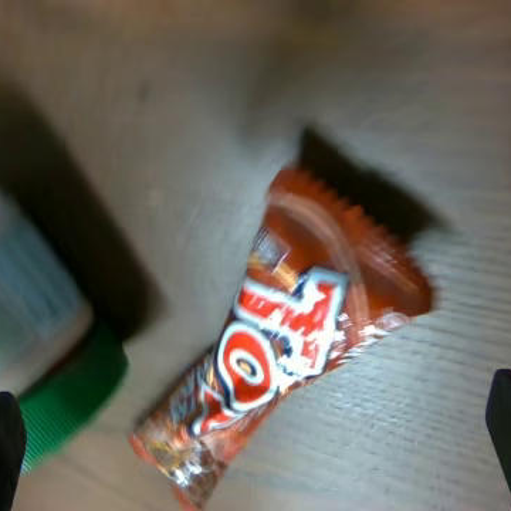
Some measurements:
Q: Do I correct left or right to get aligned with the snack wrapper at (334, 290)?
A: For the snack wrapper at (334, 290), it's right.
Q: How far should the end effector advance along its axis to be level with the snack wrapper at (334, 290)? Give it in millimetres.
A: 34 millimetres forward.
